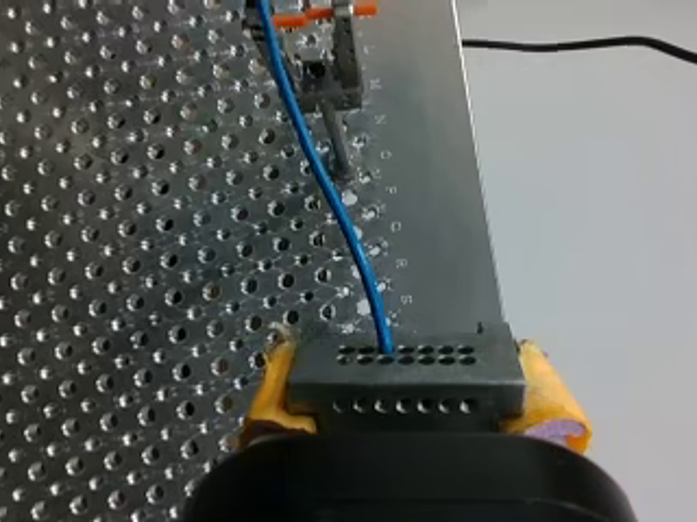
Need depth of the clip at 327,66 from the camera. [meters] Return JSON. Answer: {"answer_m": 0.242}
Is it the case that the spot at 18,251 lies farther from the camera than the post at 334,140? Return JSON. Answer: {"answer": true}
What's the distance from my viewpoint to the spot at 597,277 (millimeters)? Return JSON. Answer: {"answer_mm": 348}
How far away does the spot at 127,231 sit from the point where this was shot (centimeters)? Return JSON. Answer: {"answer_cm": 36.9}
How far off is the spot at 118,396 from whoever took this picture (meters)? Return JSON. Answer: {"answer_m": 0.355}
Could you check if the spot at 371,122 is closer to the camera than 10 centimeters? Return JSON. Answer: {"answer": false}
